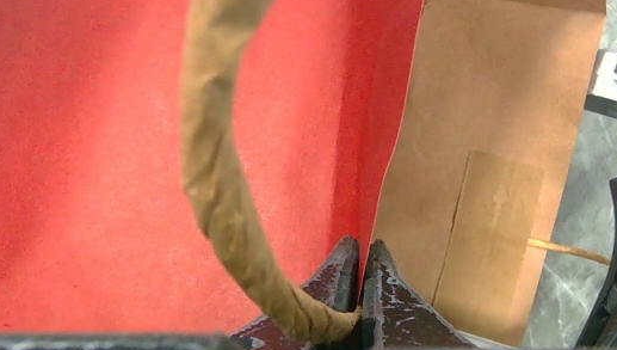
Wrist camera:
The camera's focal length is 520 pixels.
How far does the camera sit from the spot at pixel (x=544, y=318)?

33.7 cm.

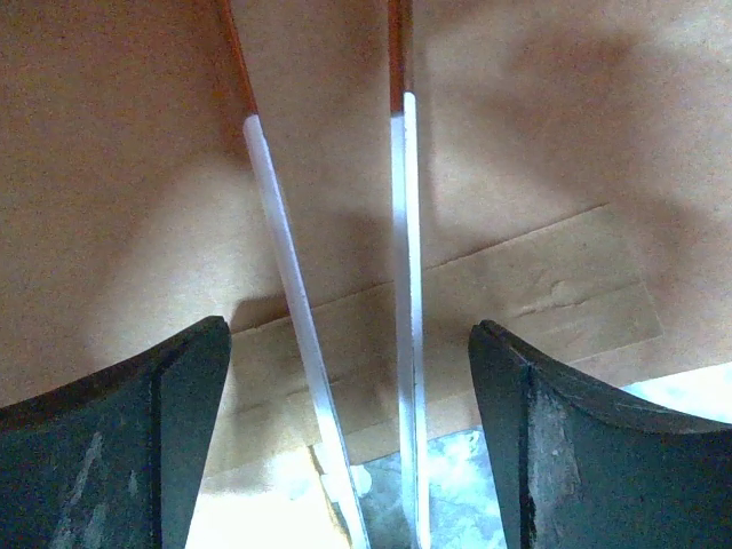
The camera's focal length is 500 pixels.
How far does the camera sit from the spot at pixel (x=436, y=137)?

16.4 cm.

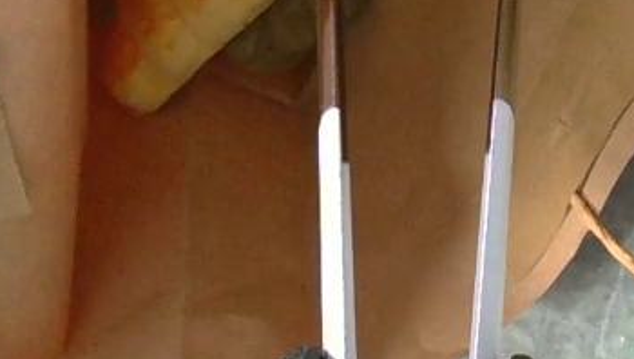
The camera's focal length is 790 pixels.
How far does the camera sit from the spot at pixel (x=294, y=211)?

31.5 cm.

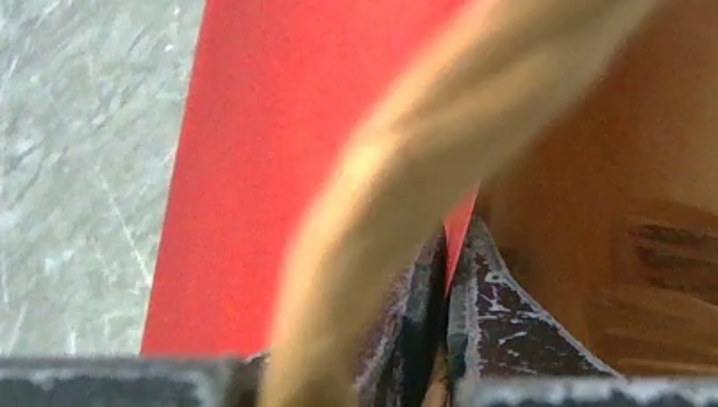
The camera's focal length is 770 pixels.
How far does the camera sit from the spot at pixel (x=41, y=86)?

51.7 cm.

